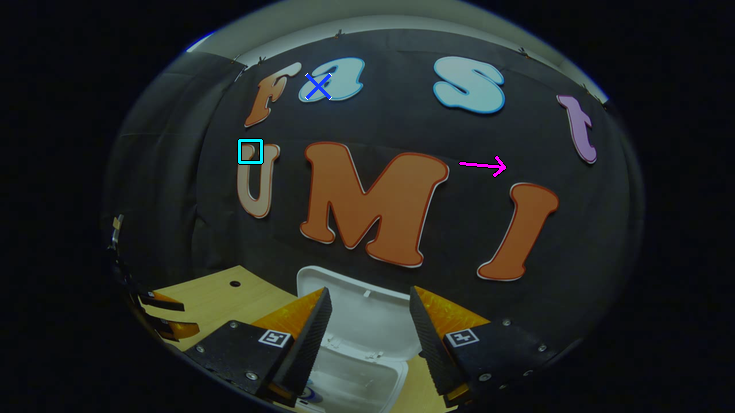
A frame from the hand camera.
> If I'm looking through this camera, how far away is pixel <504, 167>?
Maybe 310mm.
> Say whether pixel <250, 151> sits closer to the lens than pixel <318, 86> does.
no
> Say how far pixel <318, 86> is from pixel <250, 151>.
Looks like 341mm.
